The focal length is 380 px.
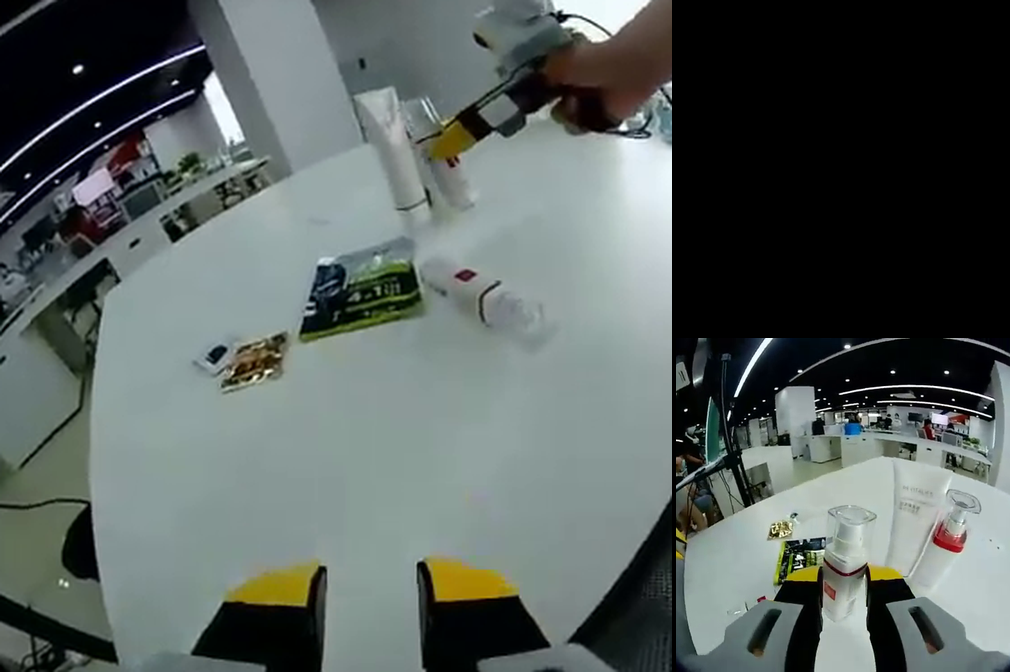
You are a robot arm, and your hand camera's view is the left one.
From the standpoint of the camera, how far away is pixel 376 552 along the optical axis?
171 mm

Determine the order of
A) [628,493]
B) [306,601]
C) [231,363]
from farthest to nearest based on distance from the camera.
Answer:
[231,363] > [628,493] > [306,601]

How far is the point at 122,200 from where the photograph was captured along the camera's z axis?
3275 millimetres

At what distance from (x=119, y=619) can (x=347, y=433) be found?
21.8cm

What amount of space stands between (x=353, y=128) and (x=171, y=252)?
2.412m

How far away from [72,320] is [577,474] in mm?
3973

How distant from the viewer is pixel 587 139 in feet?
2.190

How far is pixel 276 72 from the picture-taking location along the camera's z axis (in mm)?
2268

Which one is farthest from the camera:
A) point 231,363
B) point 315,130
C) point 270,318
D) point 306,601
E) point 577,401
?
point 315,130

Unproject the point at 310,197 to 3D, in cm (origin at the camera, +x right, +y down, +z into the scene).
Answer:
(-6.0, -30.6, 79.3)

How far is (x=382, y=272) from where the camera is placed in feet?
1.282

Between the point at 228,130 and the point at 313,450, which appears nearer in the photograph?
the point at 313,450

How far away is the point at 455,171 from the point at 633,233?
21.3 centimetres

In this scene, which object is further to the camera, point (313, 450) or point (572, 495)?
point (313, 450)

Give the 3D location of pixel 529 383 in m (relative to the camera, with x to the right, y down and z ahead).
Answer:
(0.123, 0.028, 0.219)

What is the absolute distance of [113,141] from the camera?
15.645 feet

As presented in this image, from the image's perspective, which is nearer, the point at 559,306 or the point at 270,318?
the point at 559,306

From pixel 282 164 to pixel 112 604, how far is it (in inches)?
115.30

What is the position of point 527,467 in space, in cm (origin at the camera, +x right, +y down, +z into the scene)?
(10.3, 6.9, 17.6)

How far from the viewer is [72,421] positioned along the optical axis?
2.114 meters

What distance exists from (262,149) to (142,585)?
3066 mm

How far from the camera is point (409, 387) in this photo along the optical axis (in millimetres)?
256

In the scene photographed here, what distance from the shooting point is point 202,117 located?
5.367 meters
